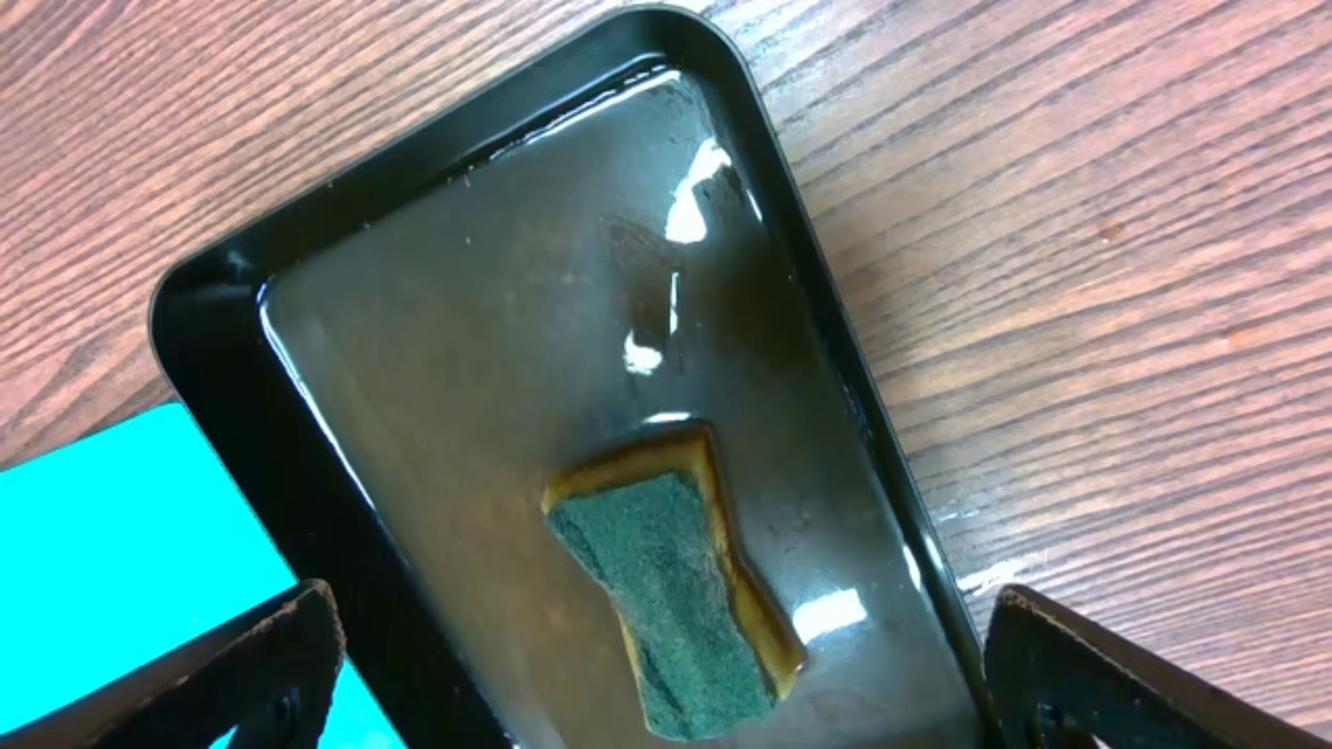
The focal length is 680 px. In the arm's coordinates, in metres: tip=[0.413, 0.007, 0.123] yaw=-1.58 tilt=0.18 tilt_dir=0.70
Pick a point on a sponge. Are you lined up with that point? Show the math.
Sponge: at (635, 506)
Spot straight below the gripper: (709, 370)
Error right in the picture ≈ -0.020 m
Error up in the picture ≈ -0.035 m
Picture right, in the arm's axes = (cos(yaw), sin(yaw)) = (cos(-1.58), sin(-1.58)) = (-0.009, -1.000)
Picture up, in the arm's axes = (-sin(yaw), cos(yaw)) = (1.000, -0.009)
Move = error right * picture right + error up * picture up = -0.020 * (-0.009, -1.000) + (-0.035) * (1.000, -0.009) = (-0.035, 0.020) m
New position = tip + move = (0.413, 0.007) + (-0.035, 0.020) = (0.378, 0.027) m
Distance to move = sqrt((-0.035)^2 + 0.020^2) = 0.040 m
Lined up (within 0.02 m)? 0.040 >= 0.02, so no
